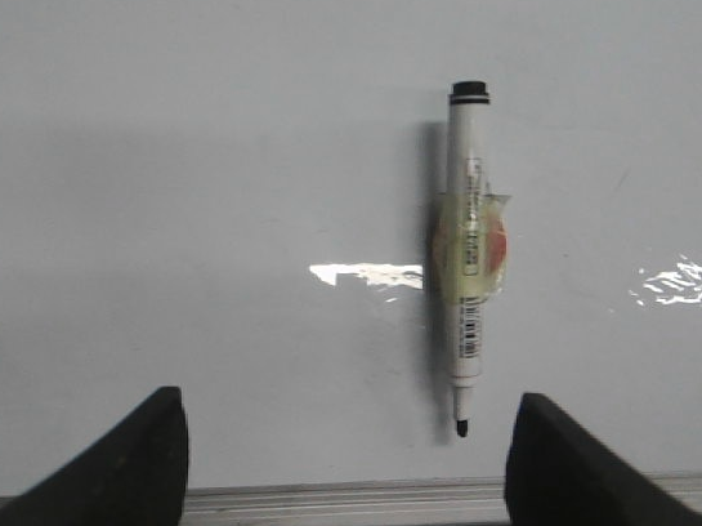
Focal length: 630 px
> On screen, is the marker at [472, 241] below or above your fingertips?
above
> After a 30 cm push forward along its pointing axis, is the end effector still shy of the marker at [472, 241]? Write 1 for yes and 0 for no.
0
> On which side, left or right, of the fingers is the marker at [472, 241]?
right
